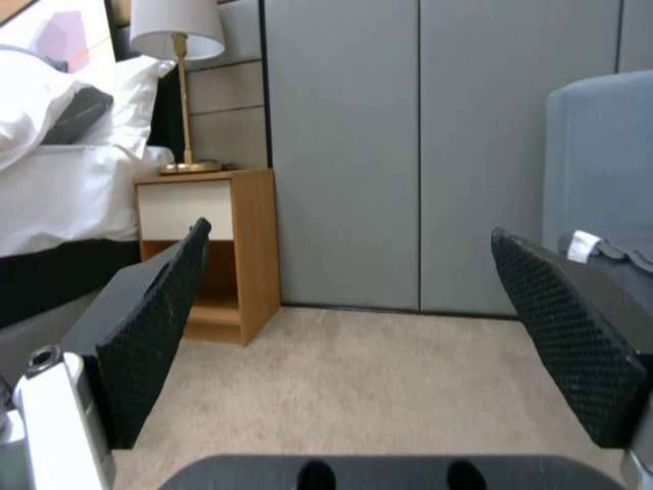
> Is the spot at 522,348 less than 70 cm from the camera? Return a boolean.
false
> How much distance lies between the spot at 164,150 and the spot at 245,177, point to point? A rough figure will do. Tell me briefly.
My estimate is 41 cm.
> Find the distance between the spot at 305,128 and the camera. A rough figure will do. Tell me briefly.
Close to 123 cm.
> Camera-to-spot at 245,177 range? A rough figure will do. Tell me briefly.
Its depth is about 107 cm.
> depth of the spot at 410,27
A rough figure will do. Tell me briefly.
108 cm from the camera.
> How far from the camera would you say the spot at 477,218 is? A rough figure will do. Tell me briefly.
Looks like 112 cm.
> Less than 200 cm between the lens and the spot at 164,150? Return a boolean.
true
